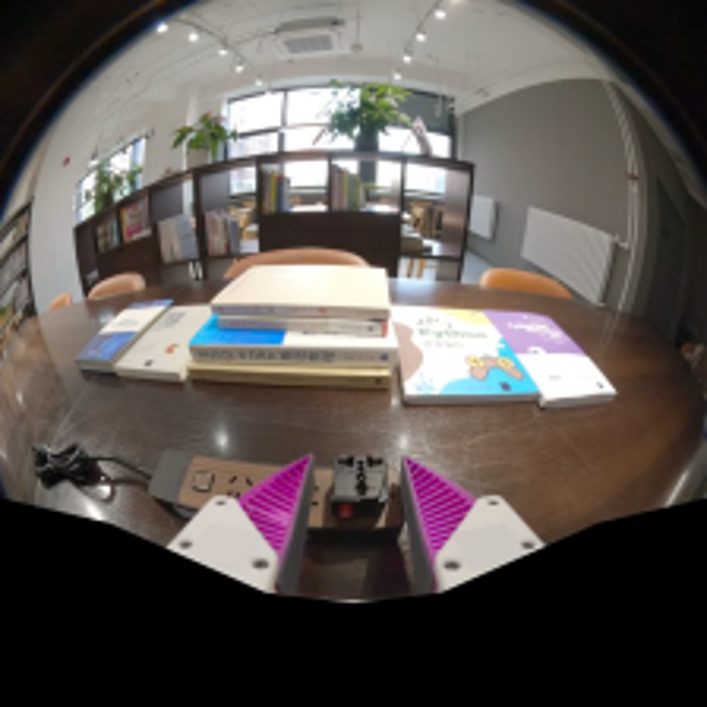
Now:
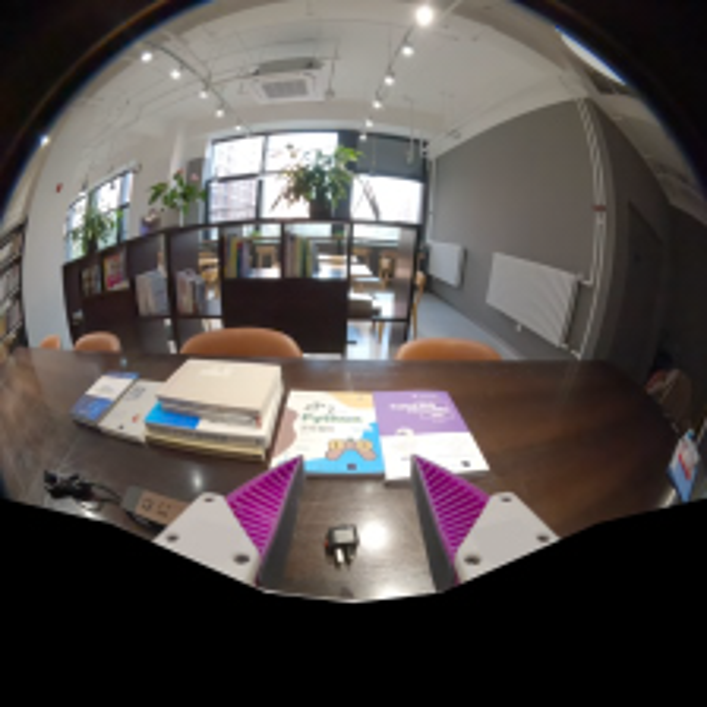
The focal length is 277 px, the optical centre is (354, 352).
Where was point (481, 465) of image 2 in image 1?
[610, 389]
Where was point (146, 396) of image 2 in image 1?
[187, 320]
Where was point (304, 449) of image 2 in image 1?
[439, 369]
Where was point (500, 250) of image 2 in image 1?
[535, 206]
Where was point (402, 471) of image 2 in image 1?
[558, 392]
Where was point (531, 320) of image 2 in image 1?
[569, 276]
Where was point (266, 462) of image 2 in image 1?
[397, 387]
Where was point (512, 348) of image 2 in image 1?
hidden
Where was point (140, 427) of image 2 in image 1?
[180, 358]
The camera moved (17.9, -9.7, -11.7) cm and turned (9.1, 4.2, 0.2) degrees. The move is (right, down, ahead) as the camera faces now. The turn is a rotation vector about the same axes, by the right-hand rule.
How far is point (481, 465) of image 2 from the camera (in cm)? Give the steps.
Match in image 1: (610, 389)
Lens distortion: too large to triangulate
Estimated depth ≈ 43.8 cm
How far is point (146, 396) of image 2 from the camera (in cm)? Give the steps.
Match in image 1: (187, 320)
Lens distortion: too large to triangulate
Estimated depth ≈ 54.6 cm
